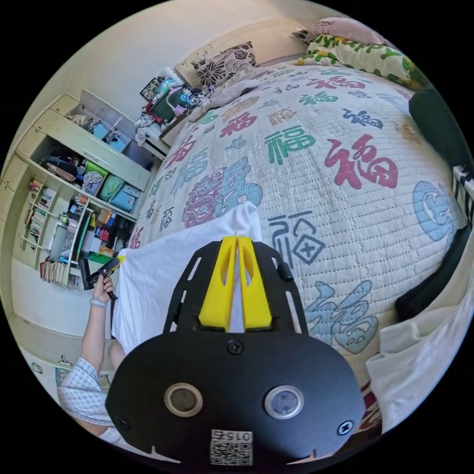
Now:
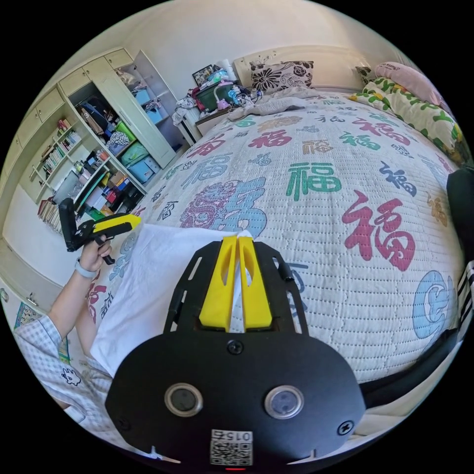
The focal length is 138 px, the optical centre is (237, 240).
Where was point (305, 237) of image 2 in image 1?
[300, 189]
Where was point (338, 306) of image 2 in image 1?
[351, 233]
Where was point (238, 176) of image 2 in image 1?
[221, 164]
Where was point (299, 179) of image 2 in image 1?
[276, 147]
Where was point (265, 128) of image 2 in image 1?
[229, 116]
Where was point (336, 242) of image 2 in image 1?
[328, 183]
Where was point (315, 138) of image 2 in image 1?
[278, 109]
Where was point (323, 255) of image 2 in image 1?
[320, 197]
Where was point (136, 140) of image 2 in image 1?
[109, 174]
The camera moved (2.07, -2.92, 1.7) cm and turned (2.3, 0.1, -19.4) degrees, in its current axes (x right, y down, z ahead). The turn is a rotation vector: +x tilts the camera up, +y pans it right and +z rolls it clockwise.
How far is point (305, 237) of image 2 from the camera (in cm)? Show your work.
Match in image 1: (300, 189)
Lens distortion: too large to triangulate
Depth by eye: about 17.3 cm
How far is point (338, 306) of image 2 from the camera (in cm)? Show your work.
Match in image 1: (351, 233)
Lens distortion: too large to triangulate
Depth by eye: about 11.5 cm
